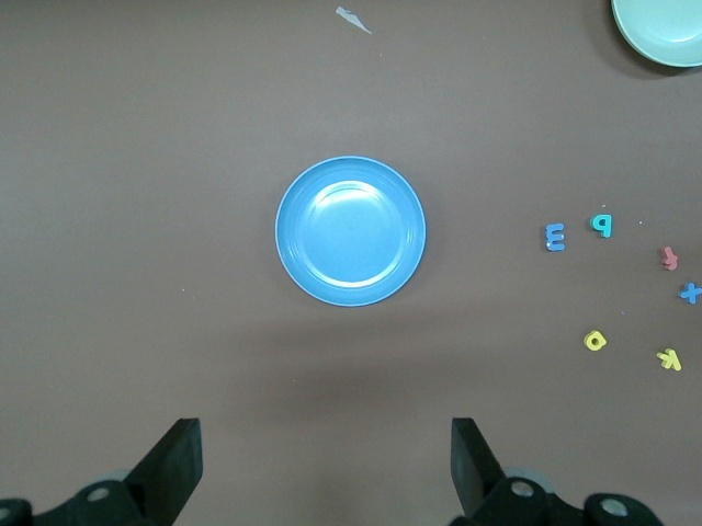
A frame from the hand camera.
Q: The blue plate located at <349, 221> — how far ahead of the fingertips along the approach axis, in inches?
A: roughly 16.5 inches
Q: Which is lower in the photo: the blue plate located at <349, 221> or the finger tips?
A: the finger tips
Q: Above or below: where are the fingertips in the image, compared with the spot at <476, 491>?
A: above
